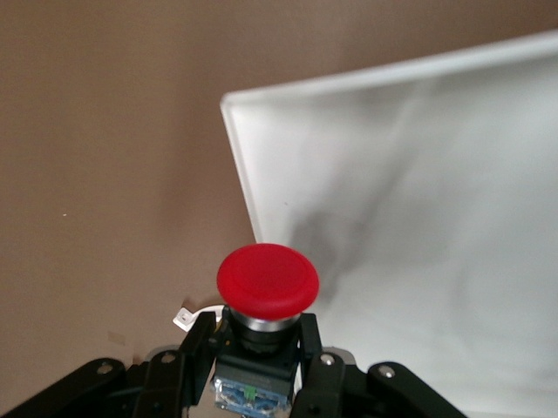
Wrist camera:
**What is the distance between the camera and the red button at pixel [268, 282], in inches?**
5.0 inches.

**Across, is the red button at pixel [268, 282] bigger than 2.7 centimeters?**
Yes.

